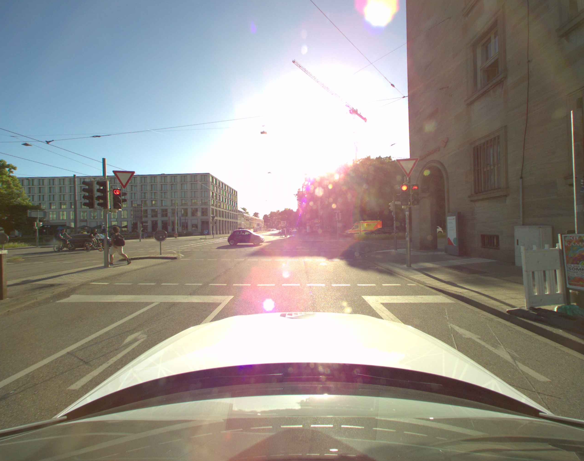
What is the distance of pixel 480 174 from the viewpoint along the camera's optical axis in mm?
8930

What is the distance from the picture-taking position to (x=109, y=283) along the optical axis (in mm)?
6542

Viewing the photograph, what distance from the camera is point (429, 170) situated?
12.7 m

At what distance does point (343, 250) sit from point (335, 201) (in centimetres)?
2756

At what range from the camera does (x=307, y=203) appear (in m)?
47.1

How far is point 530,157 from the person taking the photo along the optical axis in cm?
693

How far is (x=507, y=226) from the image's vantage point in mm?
7760

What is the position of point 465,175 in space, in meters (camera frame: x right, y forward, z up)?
(7.62, 9.65, 2.41)

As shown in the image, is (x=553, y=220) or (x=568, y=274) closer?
(x=568, y=274)

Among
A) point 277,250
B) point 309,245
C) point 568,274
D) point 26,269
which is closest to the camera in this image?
point 568,274

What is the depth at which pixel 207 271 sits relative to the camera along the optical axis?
841 centimetres

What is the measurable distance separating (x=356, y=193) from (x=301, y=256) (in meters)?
32.7

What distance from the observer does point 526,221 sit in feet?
23.3

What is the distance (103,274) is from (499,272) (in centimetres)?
1270

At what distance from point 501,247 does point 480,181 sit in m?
2.76

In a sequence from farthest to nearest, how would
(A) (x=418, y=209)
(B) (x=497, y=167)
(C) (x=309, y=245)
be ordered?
(C) (x=309, y=245), (A) (x=418, y=209), (B) (x=497, y=167)

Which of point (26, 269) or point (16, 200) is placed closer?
point (26, 269)

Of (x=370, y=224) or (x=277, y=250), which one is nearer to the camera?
(x=277, y=250)

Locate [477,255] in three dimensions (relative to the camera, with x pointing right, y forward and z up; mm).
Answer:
(7710, 9136, -1035)

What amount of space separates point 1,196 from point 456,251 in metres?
60.7

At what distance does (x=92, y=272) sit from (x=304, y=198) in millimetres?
44118

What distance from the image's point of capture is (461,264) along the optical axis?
26.5ft

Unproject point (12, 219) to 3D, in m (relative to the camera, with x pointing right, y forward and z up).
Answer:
(-47.73, 38.55, 1.77)
